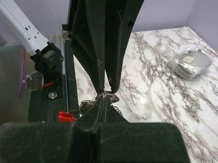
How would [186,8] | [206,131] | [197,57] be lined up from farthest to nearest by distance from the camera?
[186,8] > [197,57] > [206,131]

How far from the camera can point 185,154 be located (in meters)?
0.029

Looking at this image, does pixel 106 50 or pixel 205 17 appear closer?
pixel 106 50

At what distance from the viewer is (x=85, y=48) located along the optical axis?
160 millimetres

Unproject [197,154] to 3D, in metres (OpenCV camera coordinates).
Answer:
(0.252, 0.207, 0.379)

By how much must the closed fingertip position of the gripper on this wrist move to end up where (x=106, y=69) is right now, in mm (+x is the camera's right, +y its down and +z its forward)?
(2, -35, 23)

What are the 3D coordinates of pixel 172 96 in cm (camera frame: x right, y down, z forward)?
(23.3, 5.3, 49.9)

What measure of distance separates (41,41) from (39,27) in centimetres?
31.4

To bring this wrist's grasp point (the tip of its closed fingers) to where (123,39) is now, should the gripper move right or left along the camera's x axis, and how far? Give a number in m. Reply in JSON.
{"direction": "right", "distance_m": 0.021}

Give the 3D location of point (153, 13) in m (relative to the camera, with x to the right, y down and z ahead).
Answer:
(0.243, -0.381, 0.735)

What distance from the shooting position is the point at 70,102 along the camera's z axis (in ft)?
1.547

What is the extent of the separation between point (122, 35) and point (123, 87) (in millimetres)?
377

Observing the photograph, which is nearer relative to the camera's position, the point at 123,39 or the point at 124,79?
the point at 123,39

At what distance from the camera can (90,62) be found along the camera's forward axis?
0.542ft

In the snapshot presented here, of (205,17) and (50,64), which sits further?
(205,17)

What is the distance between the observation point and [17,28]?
365 millimetres

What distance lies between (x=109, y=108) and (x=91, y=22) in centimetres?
8.3

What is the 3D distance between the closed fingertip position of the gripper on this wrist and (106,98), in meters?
0.013

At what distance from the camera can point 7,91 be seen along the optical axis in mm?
483

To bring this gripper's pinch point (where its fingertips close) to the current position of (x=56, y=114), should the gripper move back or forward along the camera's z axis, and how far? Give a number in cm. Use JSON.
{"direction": "forward", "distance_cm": 28.8}

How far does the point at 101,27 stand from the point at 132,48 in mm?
551

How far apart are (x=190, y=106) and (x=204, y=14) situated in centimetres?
55.5

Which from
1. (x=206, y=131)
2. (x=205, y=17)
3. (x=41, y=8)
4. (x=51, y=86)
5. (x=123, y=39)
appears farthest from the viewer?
(x=205, y=17)

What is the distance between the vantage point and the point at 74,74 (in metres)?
0.553

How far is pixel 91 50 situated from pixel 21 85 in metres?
0.463

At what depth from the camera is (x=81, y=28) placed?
15.6 centimetres

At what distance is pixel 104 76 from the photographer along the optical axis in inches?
6.05
